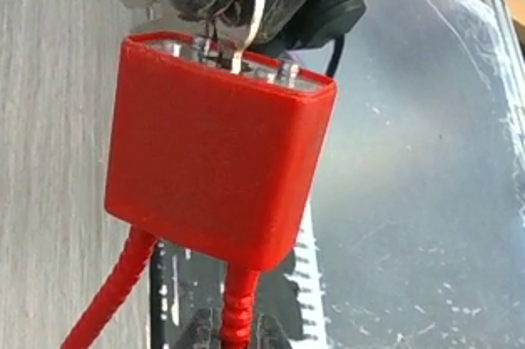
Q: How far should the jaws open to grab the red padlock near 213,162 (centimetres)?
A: 3.3
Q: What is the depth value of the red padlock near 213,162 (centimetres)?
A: 10.0
